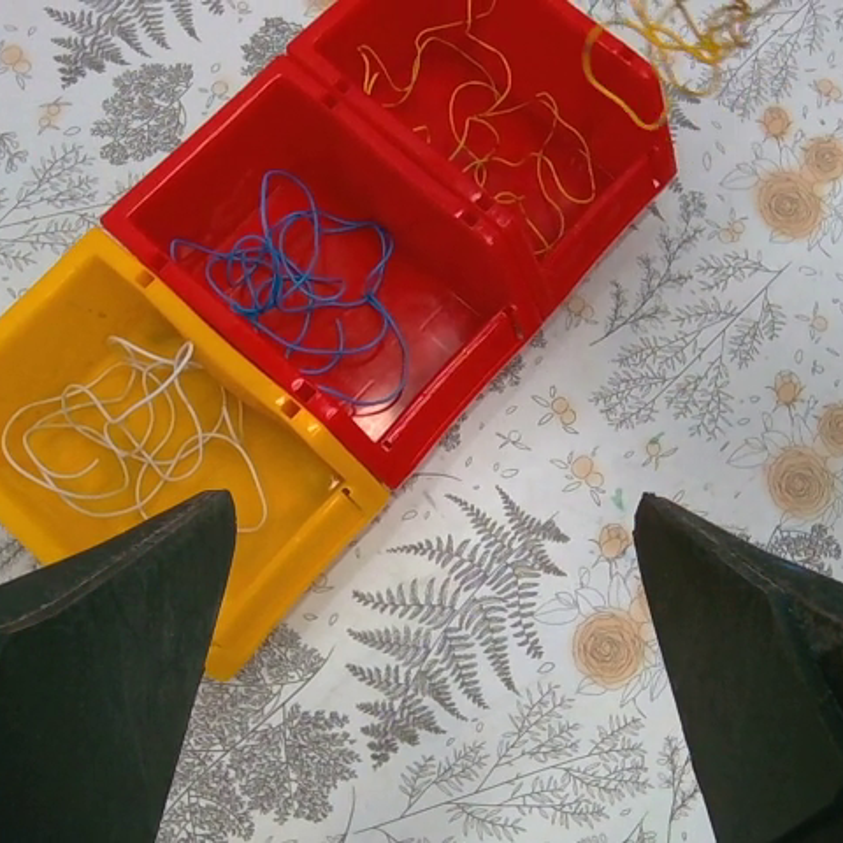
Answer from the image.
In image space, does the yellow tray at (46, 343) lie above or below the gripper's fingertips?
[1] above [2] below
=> 1
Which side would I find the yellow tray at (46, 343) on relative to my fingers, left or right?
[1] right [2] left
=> 2
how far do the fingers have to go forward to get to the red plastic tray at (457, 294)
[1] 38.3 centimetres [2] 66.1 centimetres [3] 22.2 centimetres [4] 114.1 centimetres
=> 3
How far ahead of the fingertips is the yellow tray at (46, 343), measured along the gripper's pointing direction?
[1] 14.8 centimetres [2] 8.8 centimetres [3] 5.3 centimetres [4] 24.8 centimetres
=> 1
